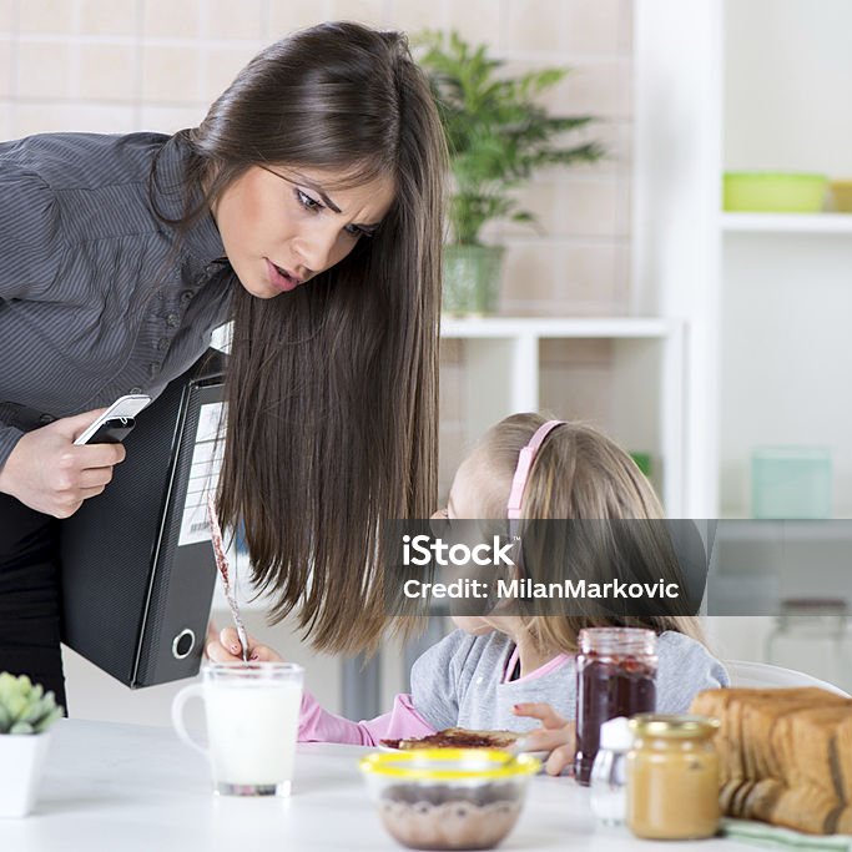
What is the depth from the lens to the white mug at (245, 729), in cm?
192.9
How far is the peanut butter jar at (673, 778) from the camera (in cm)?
182.3
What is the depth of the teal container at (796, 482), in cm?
415.3
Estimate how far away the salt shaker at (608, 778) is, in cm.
187.1
